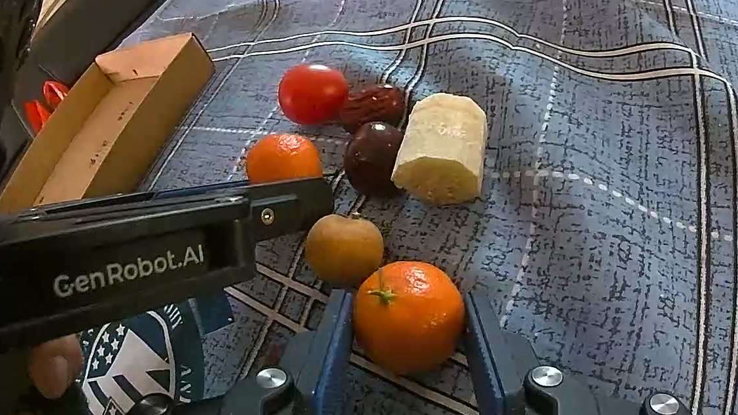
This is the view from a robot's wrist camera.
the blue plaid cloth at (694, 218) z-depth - 11.9 cm
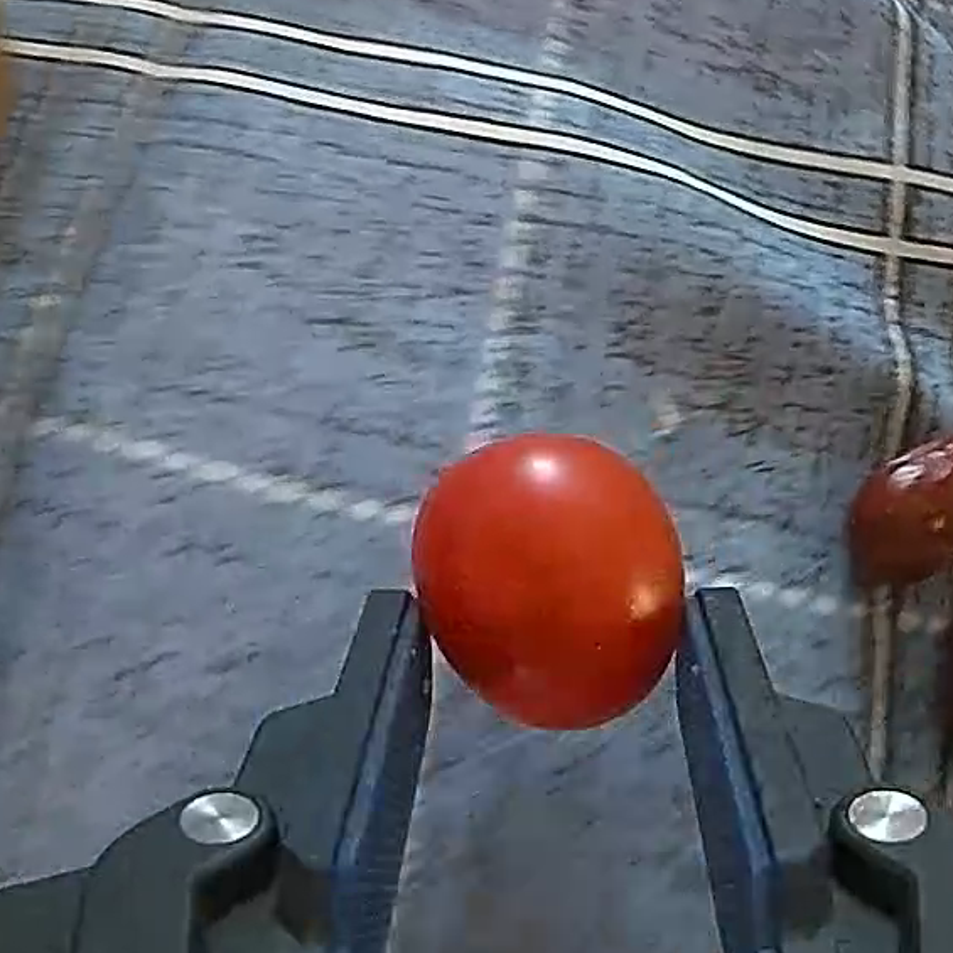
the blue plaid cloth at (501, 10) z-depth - 19.8 cm
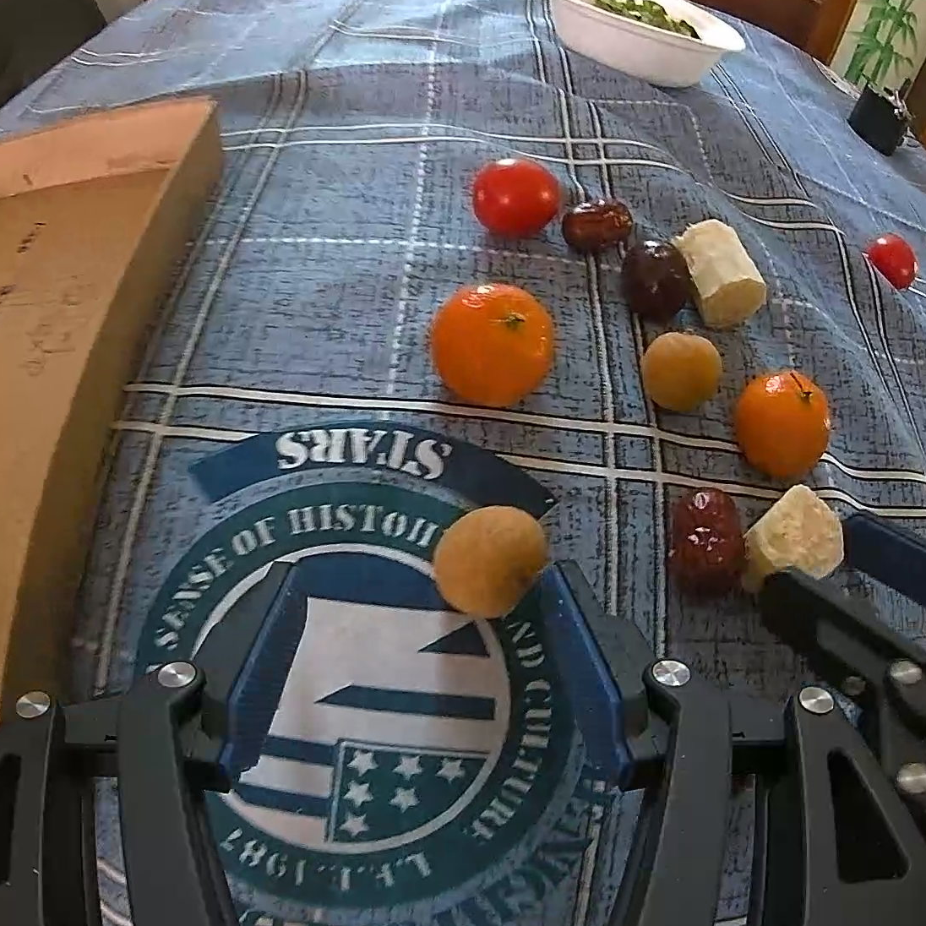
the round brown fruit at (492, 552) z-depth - 11.7 cm
